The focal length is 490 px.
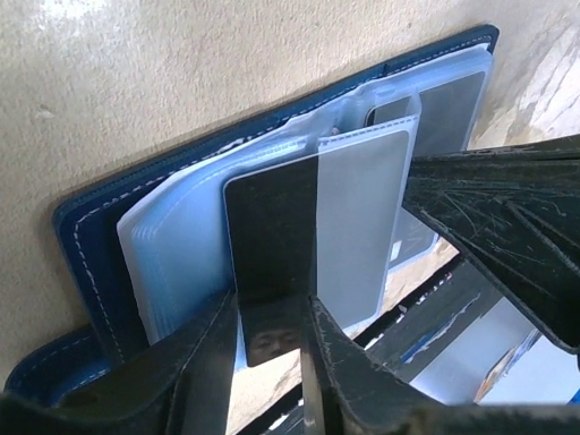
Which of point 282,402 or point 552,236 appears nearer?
point 552,236

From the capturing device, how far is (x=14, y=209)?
9.3 cm

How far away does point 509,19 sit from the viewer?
0.183m

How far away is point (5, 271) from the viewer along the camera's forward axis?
9.9cm

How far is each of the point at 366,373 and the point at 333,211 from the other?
64 mm

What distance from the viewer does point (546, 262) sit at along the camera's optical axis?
156 millimetres

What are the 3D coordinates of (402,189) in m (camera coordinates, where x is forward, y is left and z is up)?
(0.159, -0.037, 0.009)

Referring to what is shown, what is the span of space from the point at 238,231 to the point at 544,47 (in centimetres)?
17.7

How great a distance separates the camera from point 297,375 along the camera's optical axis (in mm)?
236

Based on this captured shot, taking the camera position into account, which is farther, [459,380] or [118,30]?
[459,380]

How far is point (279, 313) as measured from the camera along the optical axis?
15.8 cm

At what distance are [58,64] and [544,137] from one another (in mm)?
287

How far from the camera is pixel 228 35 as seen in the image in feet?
0.341

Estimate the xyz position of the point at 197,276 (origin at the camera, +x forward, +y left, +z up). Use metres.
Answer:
(0.127, 0.024, -0.015)

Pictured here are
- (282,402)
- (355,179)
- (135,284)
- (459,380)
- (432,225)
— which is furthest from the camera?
(459,380)

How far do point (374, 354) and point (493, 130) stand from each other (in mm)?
143

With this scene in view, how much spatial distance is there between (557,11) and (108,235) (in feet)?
0.678

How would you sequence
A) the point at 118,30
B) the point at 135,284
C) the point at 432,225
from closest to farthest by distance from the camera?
the point at 118,30, the point at 135,284, the point at 432,225

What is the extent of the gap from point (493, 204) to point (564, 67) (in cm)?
14.5

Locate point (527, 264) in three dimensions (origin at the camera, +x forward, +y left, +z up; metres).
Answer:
(0.159, -0.078, -0.016)

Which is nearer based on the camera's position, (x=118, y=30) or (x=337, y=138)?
(x=118, y=30)

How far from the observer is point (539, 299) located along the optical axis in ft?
0.529

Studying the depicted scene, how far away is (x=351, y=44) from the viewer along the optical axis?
0.431 ft
